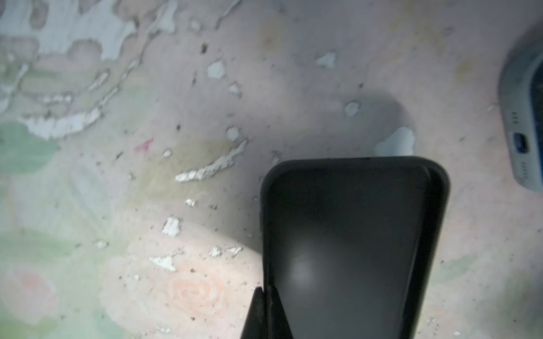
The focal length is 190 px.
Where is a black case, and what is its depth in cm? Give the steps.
Pixel: (352, 234)
Endpoints: (262, 247), (436, 247)
Apparent size = 436 - 262 = 174 px
Physical size: about 10.7 cm
Depth = focal length * physical size / apparent size = 190 * 10.7 / 174 = 11.7 cm
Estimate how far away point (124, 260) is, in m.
0.11
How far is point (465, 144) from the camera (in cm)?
9.8
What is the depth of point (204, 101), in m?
0.09
